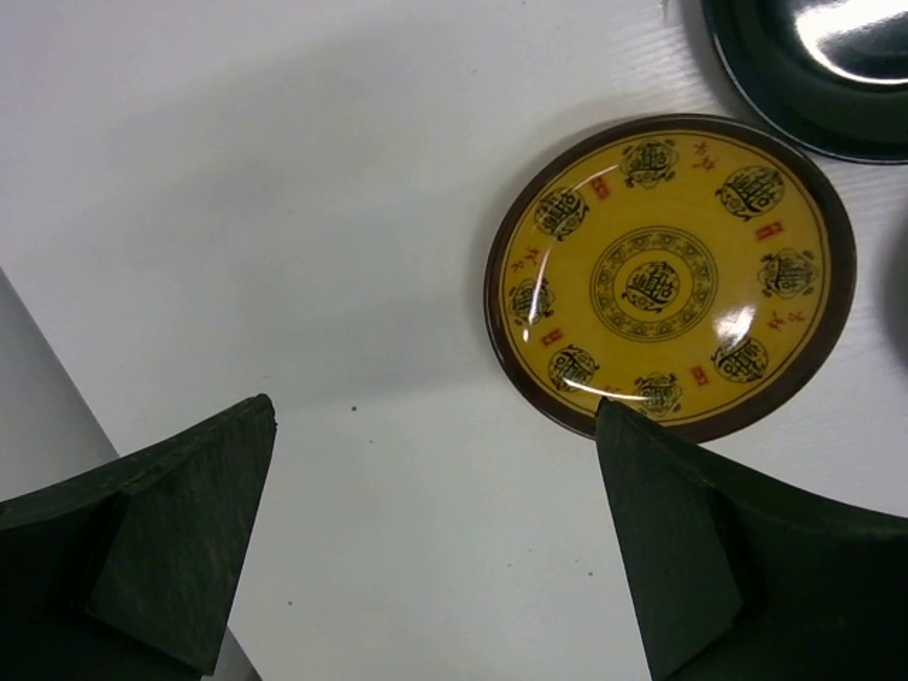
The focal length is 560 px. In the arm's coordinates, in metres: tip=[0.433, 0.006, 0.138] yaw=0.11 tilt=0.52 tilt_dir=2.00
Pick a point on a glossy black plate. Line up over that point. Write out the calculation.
Glossy black plate: at (817, 64)
Spot straight below the gripper: (488, 290)
Error right in the picture ≈ 0.121 m
Error up in the picture ≈ 0.091 m
Picture right, in the arm's axes = (cos(yaw), sin(yaw)) = (cos(0.11), sin(0.11)) = (0.994, 0.110)
Picture up, in the arm's axes = (-sin(yaw), cos(yaw)) = (-0.110, 0.994)
Move = error right × picture right + error up × picture up = 0.121 × (0.994, 0.110) + 0.091 × (-0.110, 0.994) = (0.110, 0.104) m
Target = tip + move = (0.433, 0.006) + (0.110, 0.104) = (0.543, 0.110) m
Length of the move = √(0.110² + 0.104²) = 0.151 m
Lined up before the move (within 0.02 m)? 0.151 ≥ 0.02, so no
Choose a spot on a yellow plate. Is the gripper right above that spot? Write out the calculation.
Yellow plate: at (670, 275)
Spot straight below the gripper: (488, 290)
Error right in the picture ≈ 0.080 m
Error up in the picture ≈ 0.008 m
Picture right, in the arm's axes = (cos(yaw), sin(yaw)) = (cos(0.11), sin(0.11)) = (0.994, 0.110)
Picture up, in the arm's axes = (-sin(yaw), cos(yaw)) = (-0.110, 0.994)
Move = error right × picture right + error up × picture up = 0.080 × (0.994, 0.110) + 0.008 × (-0.110, 0.994) = (0.079, 0.017) m
Target = tip + move = (0.433, 0.006) + (0.079, 0.017) = (0.512, 0.023) m
Length of the move = √(0.079² + 0.017²) = 0.081 m
Lined up (within 0.02 m)? 0.081 ≥ 0.02, so no
